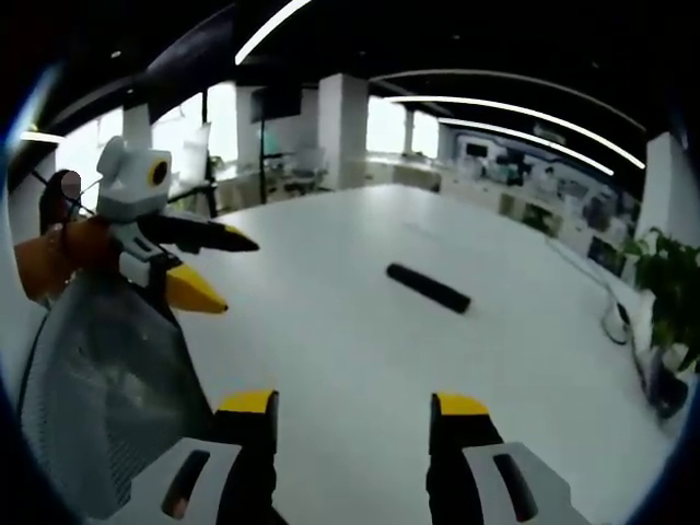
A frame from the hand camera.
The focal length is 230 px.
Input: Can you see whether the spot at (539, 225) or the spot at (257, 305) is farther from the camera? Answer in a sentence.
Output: The spot at (539, 225) lies farther out.
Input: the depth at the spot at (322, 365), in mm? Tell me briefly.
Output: Roughly 239mm from the viewpoint.
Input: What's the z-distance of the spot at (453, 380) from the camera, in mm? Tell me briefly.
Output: About 222mm.
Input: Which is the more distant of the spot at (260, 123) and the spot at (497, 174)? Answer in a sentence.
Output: The spot at (497, 174), it's more distant.
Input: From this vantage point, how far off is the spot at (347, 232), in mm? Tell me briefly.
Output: Roughly 557mm.
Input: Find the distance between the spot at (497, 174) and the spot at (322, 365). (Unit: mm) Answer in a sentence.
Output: It comes to 4449mm.
